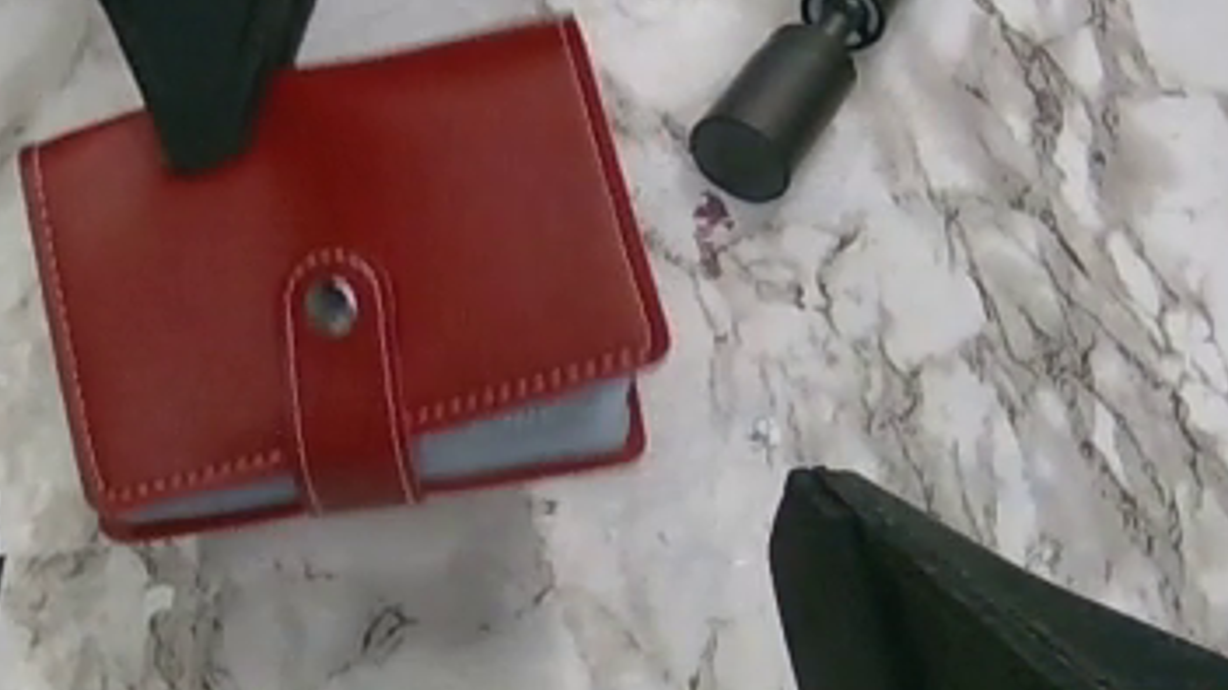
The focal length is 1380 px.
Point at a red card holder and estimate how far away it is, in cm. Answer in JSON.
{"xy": [400, 306], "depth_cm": 22.9}
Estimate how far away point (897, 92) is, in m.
0.373
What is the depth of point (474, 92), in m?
0.235
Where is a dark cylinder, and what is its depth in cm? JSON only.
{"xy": [795, 85], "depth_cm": 34.1}
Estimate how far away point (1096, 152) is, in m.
0.368
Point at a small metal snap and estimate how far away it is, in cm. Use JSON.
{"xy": [330, 302], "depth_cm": 23.1}
